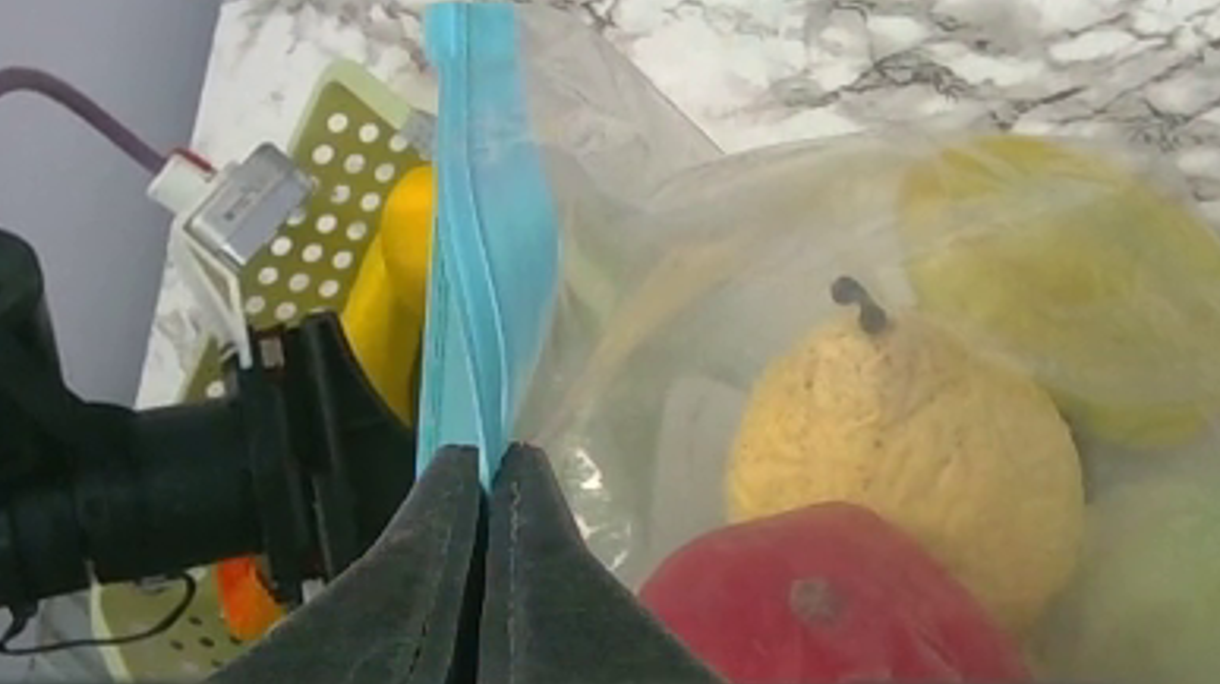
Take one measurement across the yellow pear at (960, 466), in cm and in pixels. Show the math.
Actual size ≈ 6.4 cm
Endpoints: (757, 386), (1080, 513)
Size in the image = sqrt((1080 - 757)^2 + (513 - 386)^2) = 347 px
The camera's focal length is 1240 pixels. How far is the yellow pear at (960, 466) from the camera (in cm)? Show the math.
Distance = focal length * actual size / size in the image = 1240 * 6.4 / 347 = 22.9 cm
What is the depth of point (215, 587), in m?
0.606
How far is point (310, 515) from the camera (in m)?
0.400
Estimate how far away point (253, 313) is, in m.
0.544
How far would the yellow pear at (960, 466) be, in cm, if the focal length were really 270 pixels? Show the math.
Distance = focal length * actual size / size in the image = 270 * 6.4 / 347 = 5.0 cm
